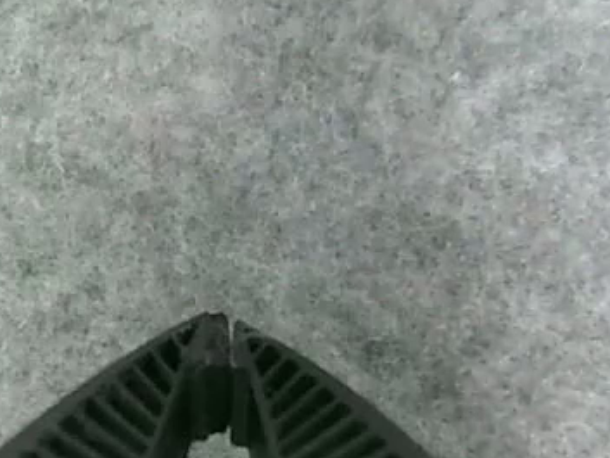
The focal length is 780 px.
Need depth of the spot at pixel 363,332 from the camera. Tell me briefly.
Close to 0.137m.
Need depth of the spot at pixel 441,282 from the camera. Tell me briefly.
Roughly 0.136m from the viewpoint.
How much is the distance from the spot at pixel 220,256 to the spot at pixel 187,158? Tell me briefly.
Around 0.019m, point to point.
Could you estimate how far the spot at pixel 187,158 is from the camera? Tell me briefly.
Around 0.142m.
